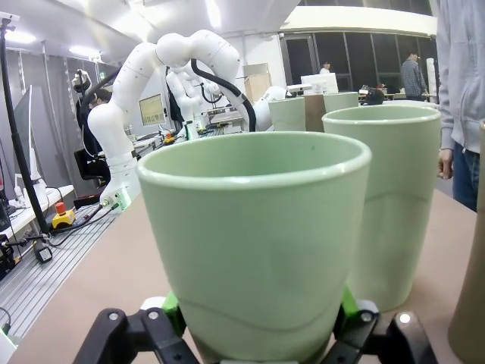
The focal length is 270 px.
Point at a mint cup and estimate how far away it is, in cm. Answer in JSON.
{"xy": [254, 243], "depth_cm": 6.0}
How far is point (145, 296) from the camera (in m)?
0.285
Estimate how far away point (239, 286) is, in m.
0.066
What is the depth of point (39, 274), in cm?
59.5
